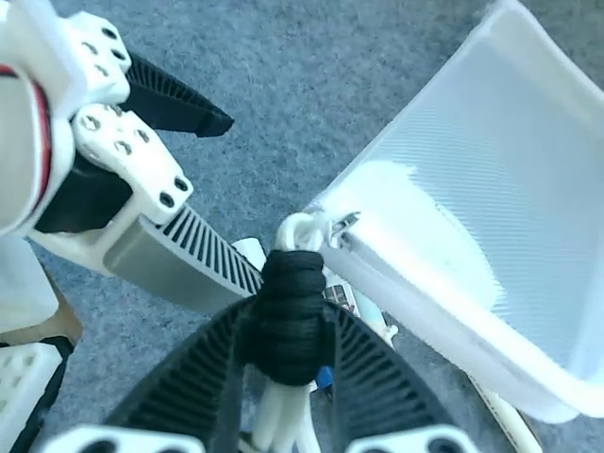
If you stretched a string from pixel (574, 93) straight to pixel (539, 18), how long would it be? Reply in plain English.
I get 3.3 inches.

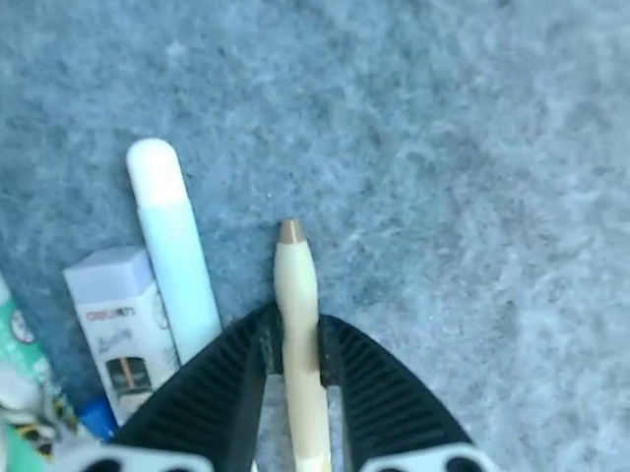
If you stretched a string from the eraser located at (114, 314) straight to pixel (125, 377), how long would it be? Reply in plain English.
I get 0.6 inches.

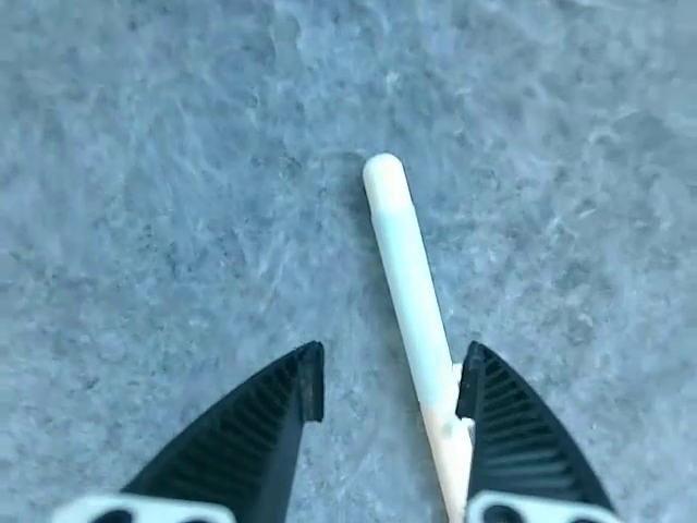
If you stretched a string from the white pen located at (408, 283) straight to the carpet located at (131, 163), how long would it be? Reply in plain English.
I get 3.2 inches.

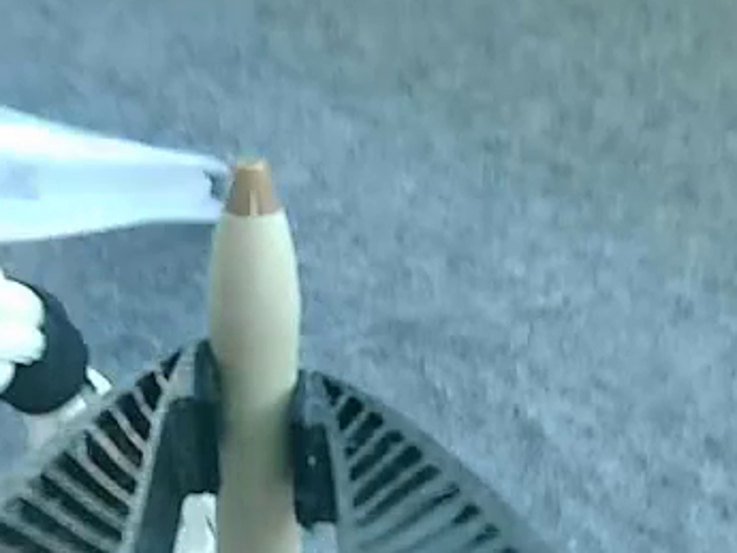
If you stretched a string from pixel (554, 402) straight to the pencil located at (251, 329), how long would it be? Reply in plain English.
I get 7.3 inches.

